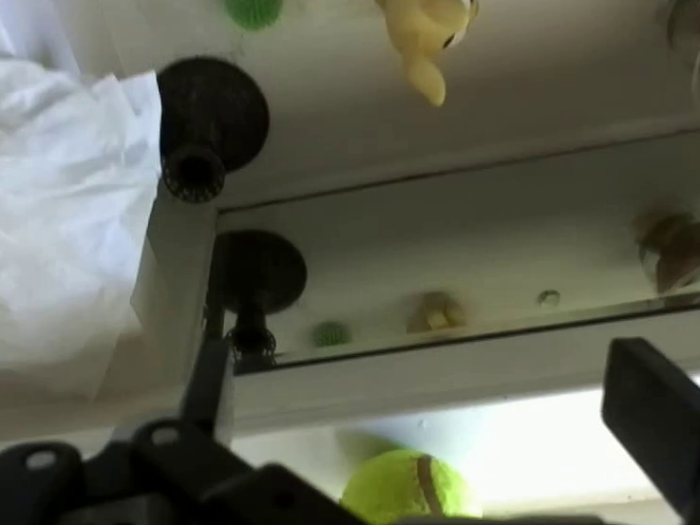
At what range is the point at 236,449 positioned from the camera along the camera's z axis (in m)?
0.326

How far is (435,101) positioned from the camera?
14.96 inches

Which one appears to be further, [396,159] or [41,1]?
[396,159]

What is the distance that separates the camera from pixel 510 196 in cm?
59.5

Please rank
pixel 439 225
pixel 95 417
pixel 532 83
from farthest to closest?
pixel 439 225 → pixel 532 83 → pixel 95 417

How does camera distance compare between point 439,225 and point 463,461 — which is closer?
point 463,461

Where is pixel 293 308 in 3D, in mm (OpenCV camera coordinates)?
(-52, 42, 643)

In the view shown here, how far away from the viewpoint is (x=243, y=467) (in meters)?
0.104

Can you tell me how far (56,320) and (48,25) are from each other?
150 millimetres

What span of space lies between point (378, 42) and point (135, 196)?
0.261 m

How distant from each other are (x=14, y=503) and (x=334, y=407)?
9.51 inches

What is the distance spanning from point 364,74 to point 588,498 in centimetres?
33.2

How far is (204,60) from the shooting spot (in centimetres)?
50.8

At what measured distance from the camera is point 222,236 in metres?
0.588

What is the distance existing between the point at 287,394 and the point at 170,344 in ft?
0.358

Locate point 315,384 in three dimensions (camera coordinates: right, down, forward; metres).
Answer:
(-0.019, 0.065, 0.370)

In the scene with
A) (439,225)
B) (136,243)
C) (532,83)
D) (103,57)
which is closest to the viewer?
(136,243)

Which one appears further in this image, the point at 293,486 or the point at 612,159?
the point at 612,159

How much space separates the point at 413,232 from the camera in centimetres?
60.7

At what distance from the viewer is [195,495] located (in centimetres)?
9.6

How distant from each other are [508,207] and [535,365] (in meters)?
0.278

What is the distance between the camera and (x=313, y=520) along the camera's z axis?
0.286 feet

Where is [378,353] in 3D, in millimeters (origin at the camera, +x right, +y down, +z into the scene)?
(16, 53, 408)
